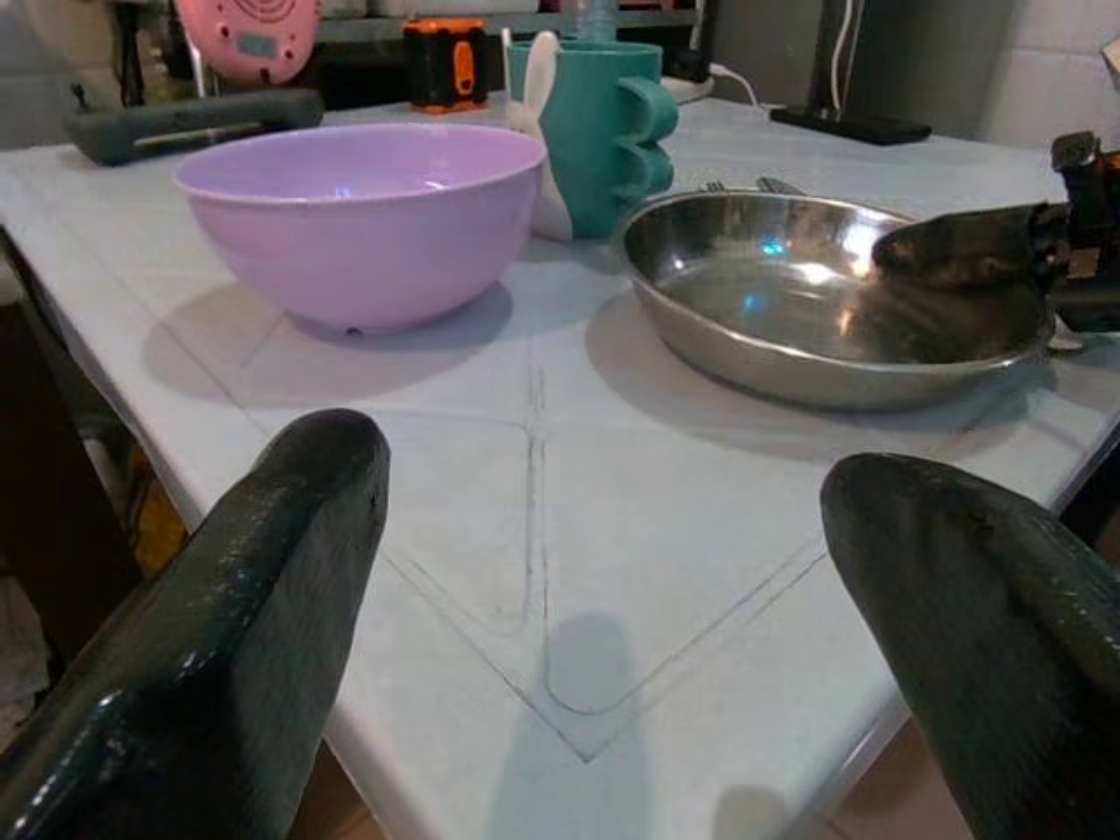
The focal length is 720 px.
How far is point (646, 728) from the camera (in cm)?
14.2
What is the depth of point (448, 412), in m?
0.24
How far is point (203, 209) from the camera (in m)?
0.25
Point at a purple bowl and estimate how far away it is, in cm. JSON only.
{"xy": [371, 228], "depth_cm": 23.8}
